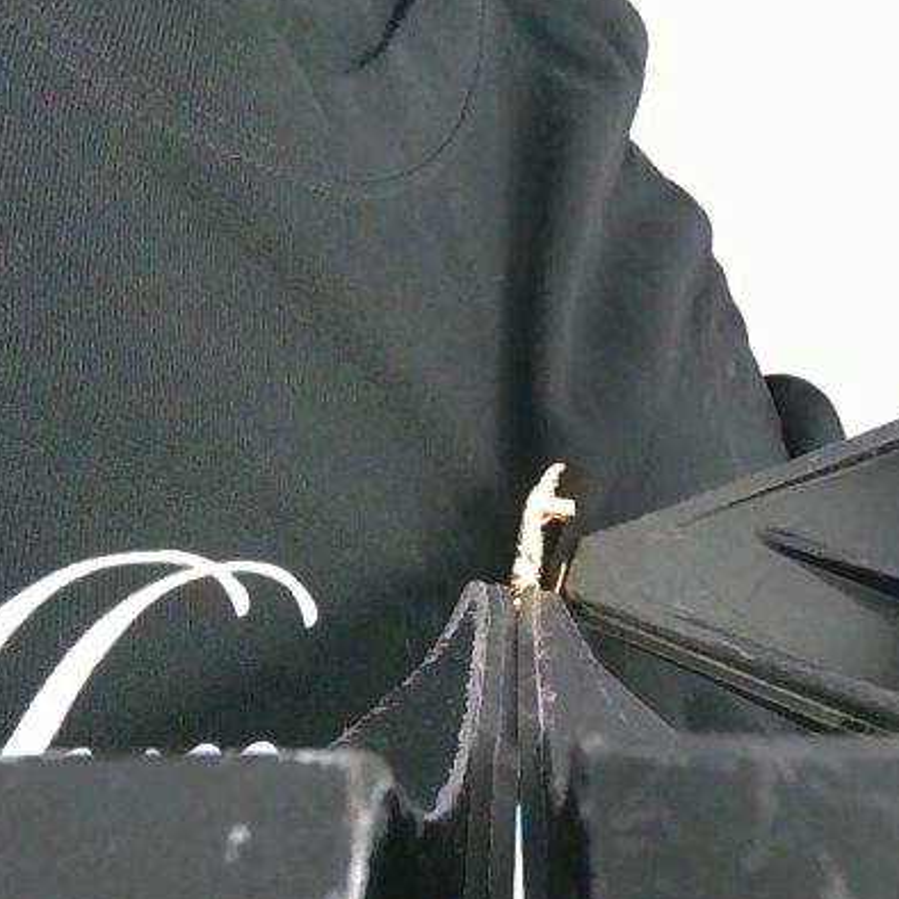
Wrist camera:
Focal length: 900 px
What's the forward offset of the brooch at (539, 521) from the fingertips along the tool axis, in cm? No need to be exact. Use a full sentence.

The gripper's remaining advance to be level with the brooch at (539, 521) is 3 cm.

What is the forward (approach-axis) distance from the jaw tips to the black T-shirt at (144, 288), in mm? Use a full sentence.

Looking down the gripper's axis, the fingertips are behind the black T-shirt at (144, 288) by 19 mm.

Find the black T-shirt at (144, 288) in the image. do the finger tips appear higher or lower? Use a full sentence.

In the image, the finger tips appear lower than the black T-shirt at (144, 288).

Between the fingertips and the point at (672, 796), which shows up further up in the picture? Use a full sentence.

In the picture, the fingertips appear further up.

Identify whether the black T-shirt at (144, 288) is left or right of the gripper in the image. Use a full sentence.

Compared with the jaws, the black T-shirt at (144, 288) is off to the left.

